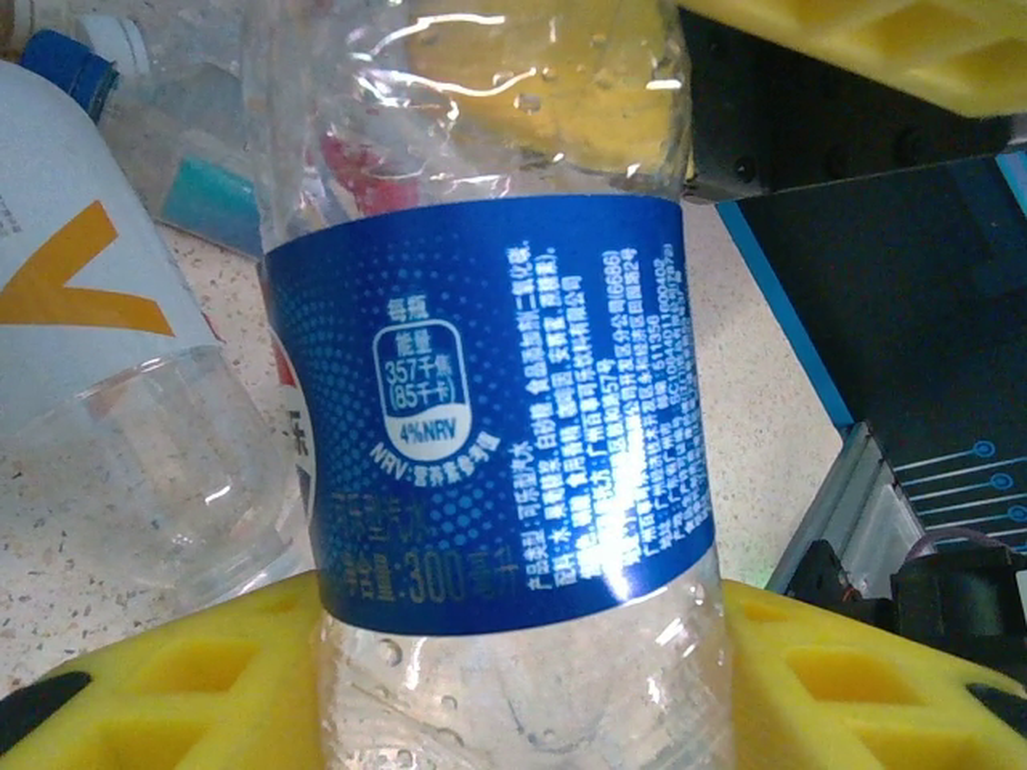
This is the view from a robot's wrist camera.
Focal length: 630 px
Measured across, the blue label comes to 4.2 cm.
